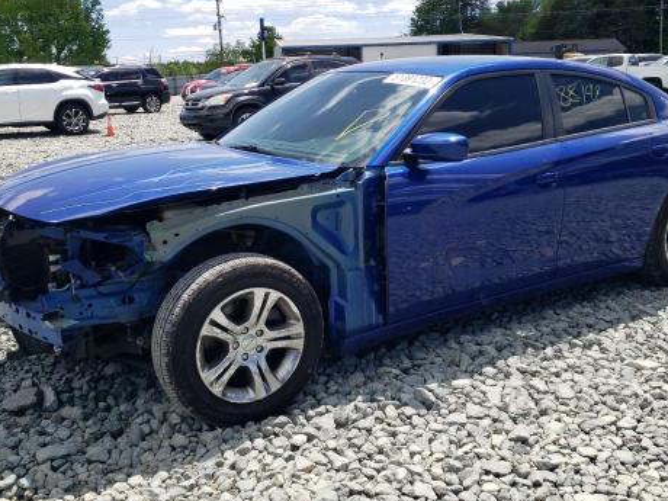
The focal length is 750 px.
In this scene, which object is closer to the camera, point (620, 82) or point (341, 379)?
point (341, 379)

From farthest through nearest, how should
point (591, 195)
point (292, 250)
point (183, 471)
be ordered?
point (591, 195), point (292, 250), point (183, 471)

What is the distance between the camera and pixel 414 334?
14.2ft

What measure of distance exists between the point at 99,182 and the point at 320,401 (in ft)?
4.71

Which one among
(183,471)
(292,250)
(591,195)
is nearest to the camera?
(183,471)

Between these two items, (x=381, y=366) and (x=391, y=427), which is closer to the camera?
(x=391, y=427)

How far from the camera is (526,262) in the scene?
418cm

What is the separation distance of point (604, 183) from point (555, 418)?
169 cm

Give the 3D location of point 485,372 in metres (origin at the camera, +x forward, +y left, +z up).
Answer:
(3.82, -0.78, -0.62)

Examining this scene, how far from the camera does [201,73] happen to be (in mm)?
71805

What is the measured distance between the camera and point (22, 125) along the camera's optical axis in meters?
17.1

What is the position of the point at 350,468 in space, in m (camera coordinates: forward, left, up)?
(3.04, -0.07, -0.88)

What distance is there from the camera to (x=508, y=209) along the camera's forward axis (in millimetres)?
4008

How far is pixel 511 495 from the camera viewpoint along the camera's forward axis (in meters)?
2.82

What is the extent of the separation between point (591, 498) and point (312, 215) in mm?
1674

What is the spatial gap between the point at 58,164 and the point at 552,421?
2799 mm

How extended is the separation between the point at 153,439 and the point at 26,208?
1.14 metres

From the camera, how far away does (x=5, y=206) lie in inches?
136

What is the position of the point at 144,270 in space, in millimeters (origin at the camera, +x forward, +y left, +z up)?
(3317, 826, -88)

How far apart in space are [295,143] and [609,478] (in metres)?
2.28

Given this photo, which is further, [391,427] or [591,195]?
[591,195]

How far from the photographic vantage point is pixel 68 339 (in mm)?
3257

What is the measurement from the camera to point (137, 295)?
3323mm
